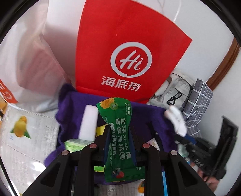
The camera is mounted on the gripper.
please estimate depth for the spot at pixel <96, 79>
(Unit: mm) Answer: about 205 mm
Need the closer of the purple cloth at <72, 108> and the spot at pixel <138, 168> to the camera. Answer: the spot at pixel <138, 168>
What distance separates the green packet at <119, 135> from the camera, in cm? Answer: about 11.5 cm
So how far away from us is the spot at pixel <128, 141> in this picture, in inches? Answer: about 4.5 in
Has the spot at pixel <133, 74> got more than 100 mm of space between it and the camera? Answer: yes
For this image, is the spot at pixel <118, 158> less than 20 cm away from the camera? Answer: yes
